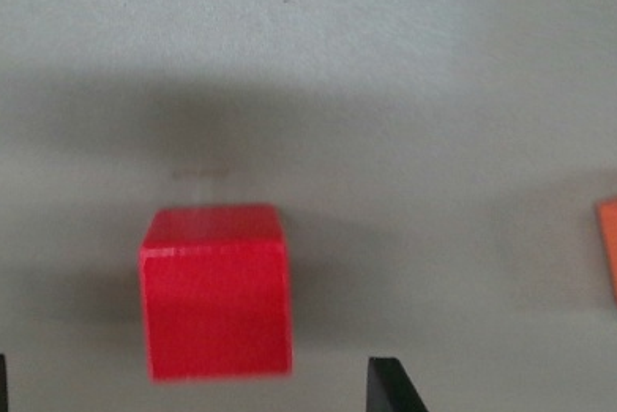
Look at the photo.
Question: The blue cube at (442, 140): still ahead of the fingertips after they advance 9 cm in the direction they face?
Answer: Can't see any blue cube.

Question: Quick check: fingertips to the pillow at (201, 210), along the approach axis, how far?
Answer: Pillow not found.

